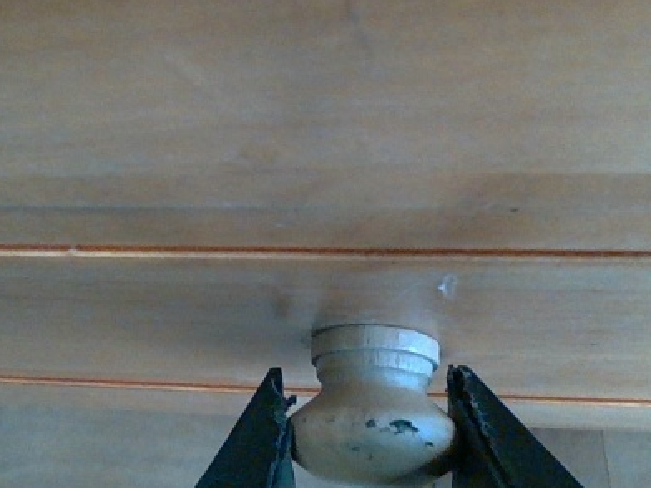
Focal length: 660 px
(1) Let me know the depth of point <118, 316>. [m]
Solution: 0.088 m
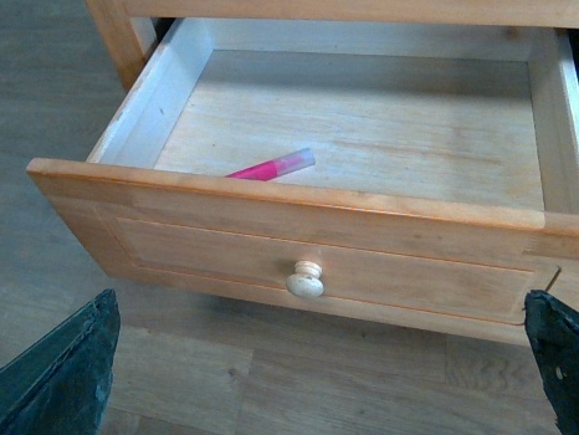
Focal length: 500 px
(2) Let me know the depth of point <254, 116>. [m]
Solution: 0.480 m
